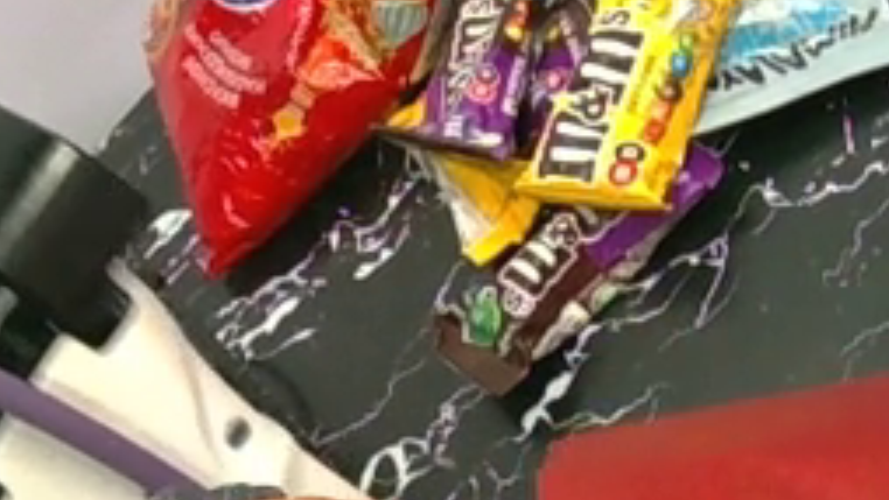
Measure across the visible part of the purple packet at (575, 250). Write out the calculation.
Real size ≈ 4.5 cm
Opposite edges: (543, 216), (617, 296)
Size in pixels = √((617 - 543)² + (296 - 216)²) = 109 px
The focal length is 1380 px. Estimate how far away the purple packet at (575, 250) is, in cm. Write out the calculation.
Depth = focal length × real size / size in pixels = 1380 × 4.5 / 109 = 57.0 cm
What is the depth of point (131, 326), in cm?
28.1
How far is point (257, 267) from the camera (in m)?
0.71
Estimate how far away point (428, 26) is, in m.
0.65
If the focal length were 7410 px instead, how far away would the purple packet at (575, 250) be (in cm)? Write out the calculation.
Depth = focal length × real size / size in pixels = 7410 × 4.5 / 109 = 305.9 cm
